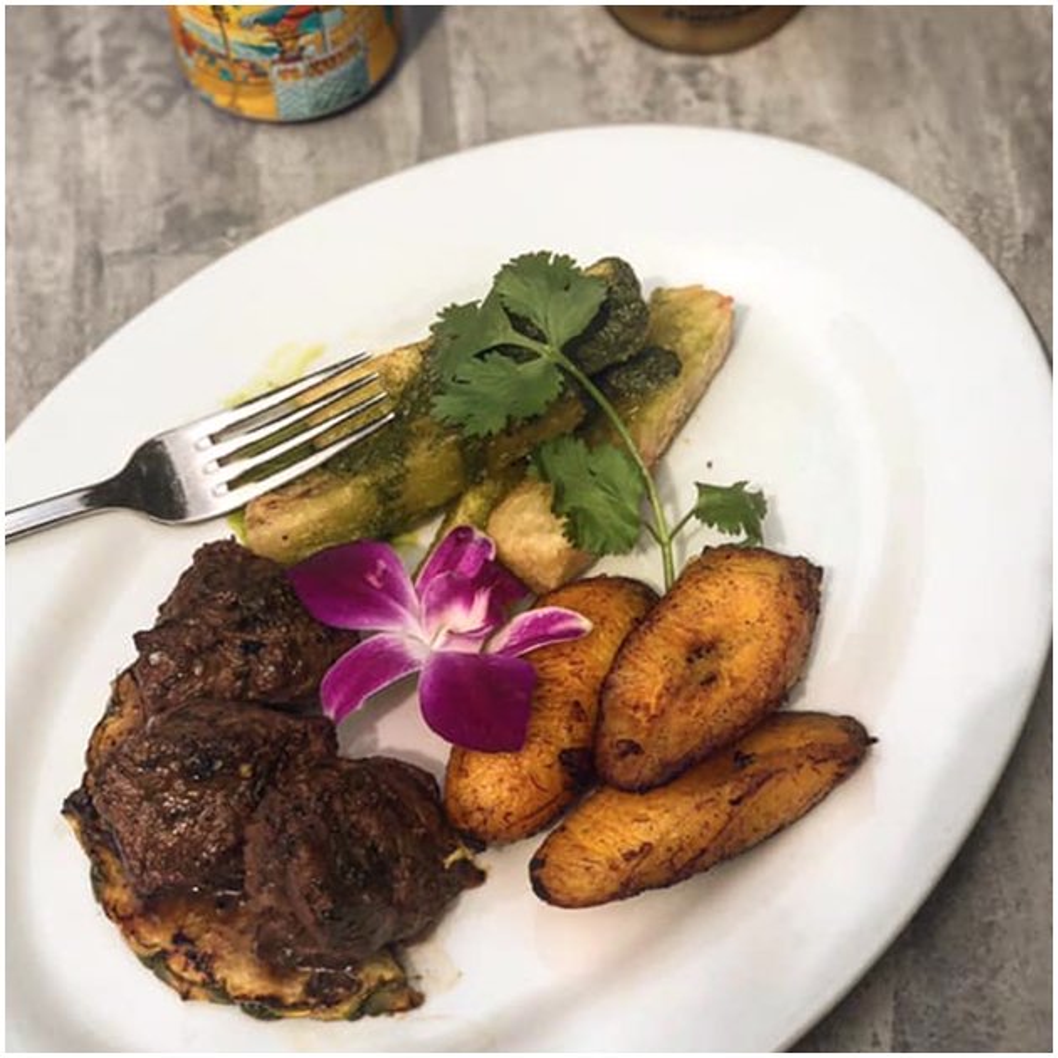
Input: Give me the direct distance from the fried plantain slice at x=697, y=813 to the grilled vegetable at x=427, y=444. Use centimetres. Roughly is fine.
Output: approx 14 cm
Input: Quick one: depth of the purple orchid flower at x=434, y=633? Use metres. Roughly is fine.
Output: Approximately 0.60 m.
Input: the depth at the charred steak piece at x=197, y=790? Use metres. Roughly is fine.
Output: Around 0.55 m.
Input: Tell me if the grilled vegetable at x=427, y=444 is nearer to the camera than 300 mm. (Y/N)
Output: N
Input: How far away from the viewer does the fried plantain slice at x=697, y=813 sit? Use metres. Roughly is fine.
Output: Around 0.54 m.
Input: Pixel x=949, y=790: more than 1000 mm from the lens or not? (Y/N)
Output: N
